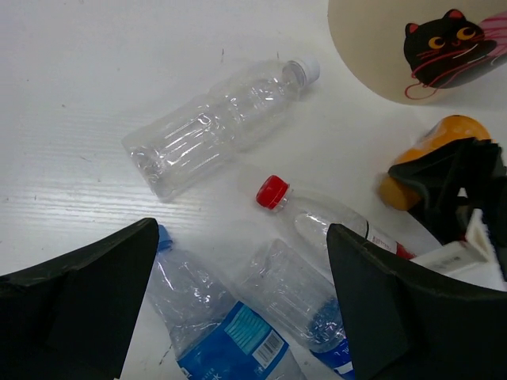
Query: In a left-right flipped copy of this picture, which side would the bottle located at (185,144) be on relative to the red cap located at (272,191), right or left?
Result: right
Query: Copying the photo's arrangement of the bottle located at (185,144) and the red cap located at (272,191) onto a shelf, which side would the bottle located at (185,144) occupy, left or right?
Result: left
